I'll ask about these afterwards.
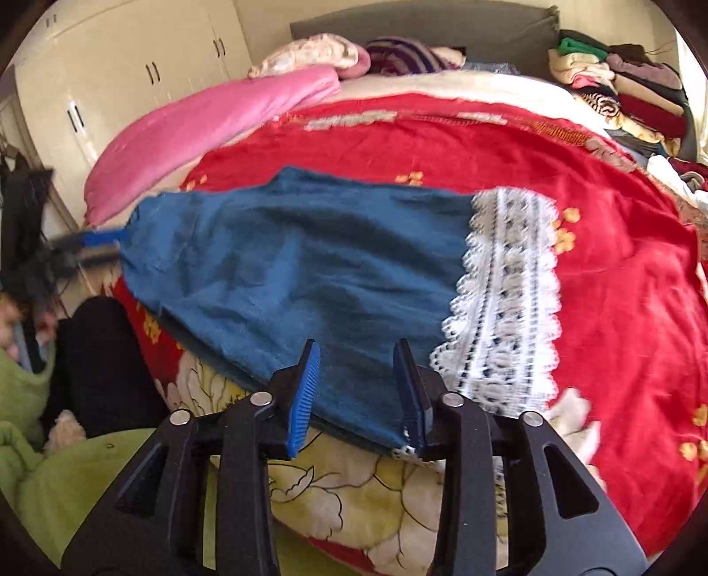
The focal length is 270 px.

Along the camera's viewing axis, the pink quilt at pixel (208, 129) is 664 mm out.
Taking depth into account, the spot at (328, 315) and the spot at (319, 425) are 70 mm apart.
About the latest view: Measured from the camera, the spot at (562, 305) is 147 mm away.
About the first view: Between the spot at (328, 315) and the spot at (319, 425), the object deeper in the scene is the spot at (328, 315).
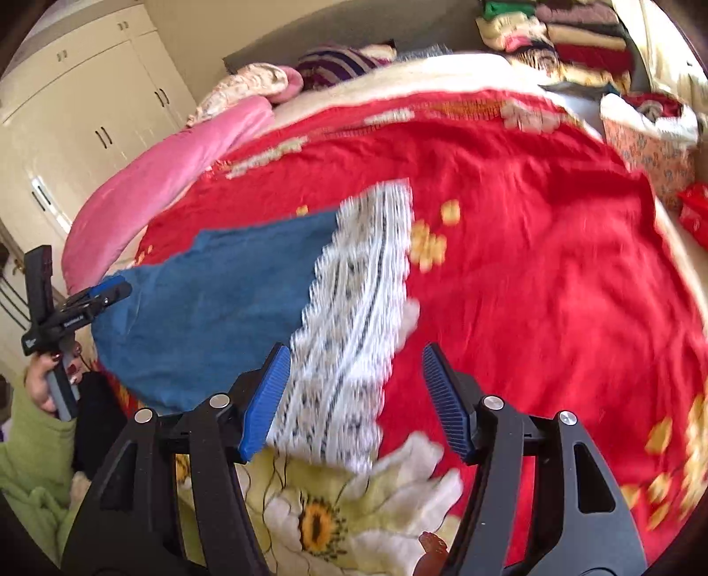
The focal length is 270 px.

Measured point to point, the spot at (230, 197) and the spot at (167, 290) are 209 mm apart.
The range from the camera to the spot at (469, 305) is 158 mm.
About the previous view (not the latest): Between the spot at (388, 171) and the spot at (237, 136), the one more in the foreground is the spot at (388, 171).
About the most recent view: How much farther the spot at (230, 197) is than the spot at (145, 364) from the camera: 193 mm.
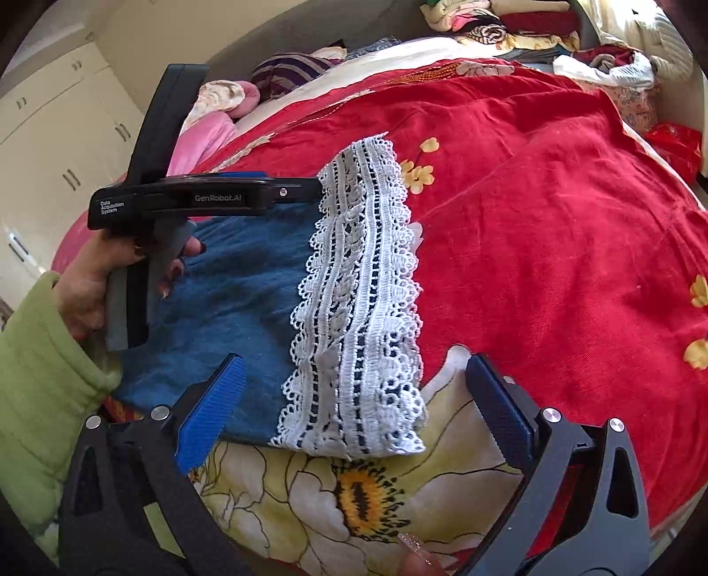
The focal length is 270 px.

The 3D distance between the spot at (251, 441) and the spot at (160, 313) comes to 172 mm.
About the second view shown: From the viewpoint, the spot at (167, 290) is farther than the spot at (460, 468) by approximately 181 mm.
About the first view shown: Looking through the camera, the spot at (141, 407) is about 193 mm away.
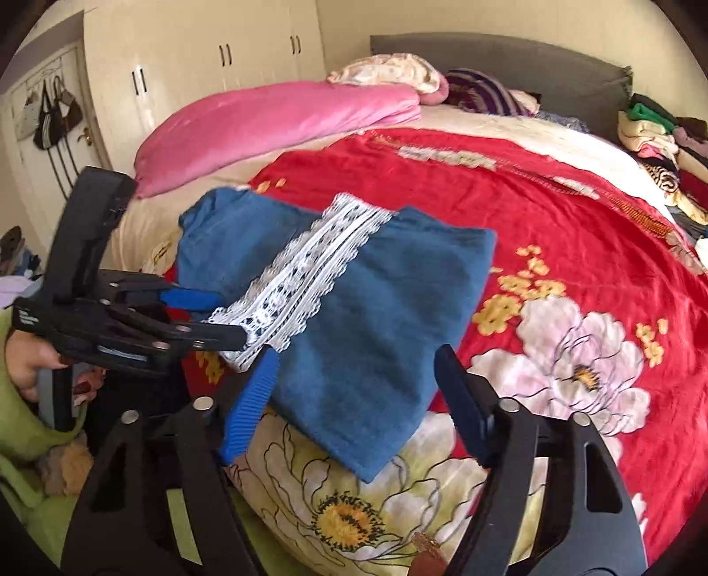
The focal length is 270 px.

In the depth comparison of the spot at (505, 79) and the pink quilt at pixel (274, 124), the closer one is the pink quilt at pixel (274, 124).
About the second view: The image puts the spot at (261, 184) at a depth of 405 mm.
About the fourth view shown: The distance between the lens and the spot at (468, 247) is 219 mm.
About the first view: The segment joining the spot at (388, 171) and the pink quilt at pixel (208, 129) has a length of 700 mm.
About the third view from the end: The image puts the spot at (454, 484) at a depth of 100 mm.
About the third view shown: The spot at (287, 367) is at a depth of 133 mm.
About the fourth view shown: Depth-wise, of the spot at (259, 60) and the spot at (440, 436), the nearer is the spot at (440, 436).
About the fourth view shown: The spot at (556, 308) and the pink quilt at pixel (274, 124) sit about 799 mm from each other.
